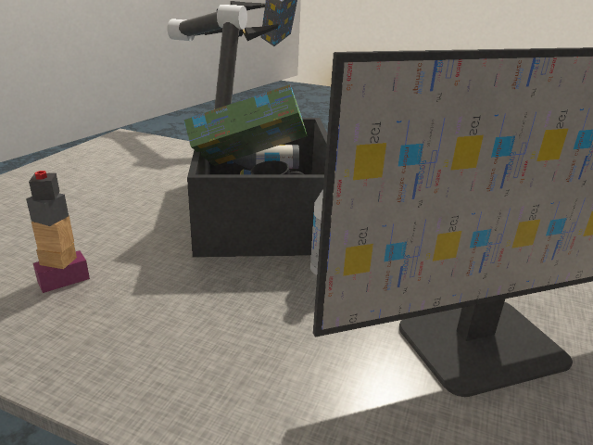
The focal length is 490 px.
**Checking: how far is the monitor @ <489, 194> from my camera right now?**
Its depth is about 63.2 cm.

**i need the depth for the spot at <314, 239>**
91.0 cm, roughly.

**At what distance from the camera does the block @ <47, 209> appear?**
The camera is 79.1 cm from the block @ <47, 209>.

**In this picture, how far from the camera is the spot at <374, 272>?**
Close to 62.8 cm.

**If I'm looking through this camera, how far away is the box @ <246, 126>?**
The camera is 96.8 cm from the box @ <246, 126>.

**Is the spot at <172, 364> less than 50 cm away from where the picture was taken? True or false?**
False.

